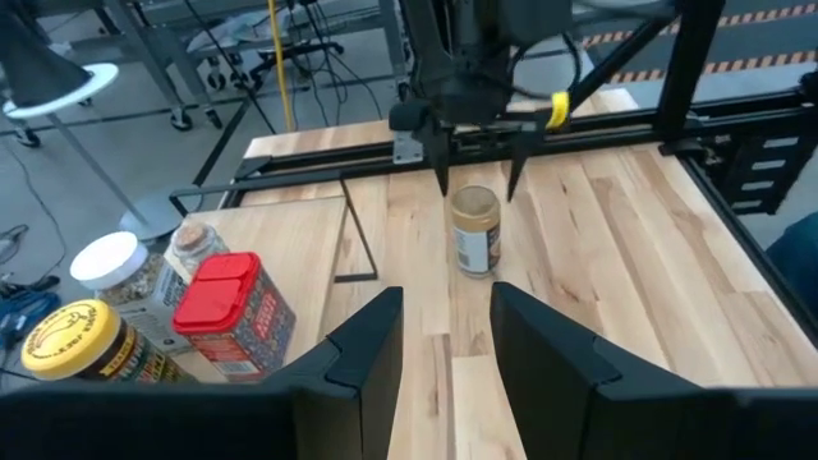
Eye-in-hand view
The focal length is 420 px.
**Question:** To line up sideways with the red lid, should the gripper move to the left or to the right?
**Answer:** left

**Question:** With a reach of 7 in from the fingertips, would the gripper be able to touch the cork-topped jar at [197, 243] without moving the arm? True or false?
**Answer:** false

